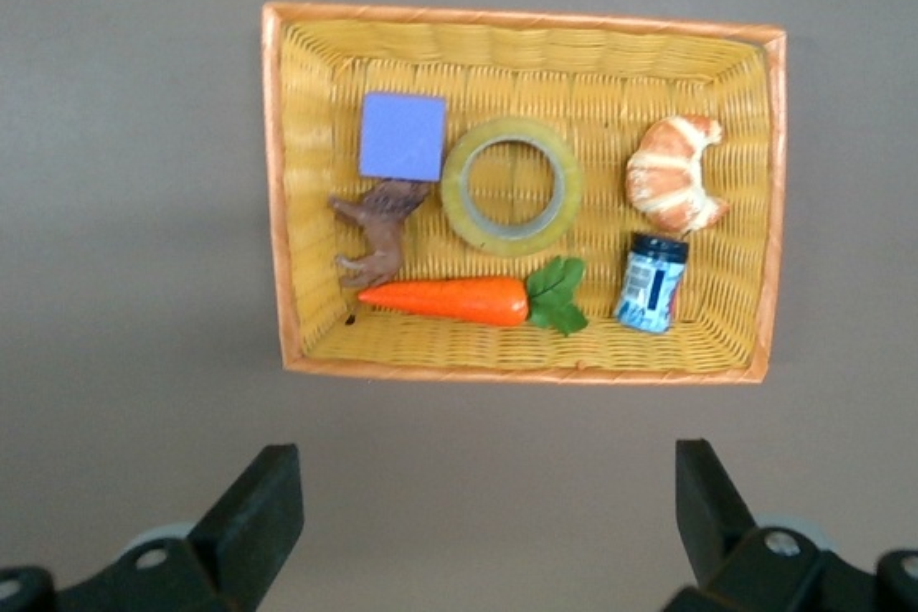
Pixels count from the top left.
In the camera image, which side of the tape near <570, 192> is the hand on: right or left?
left
If the fingertips moved straight toward the tray near <520, 22> and could travel 20 centimeters, would they reach it?
no
The tray near <520, 22> remains still. In the picture, must the tape near <570, 192> travel down or up to get to it?
up
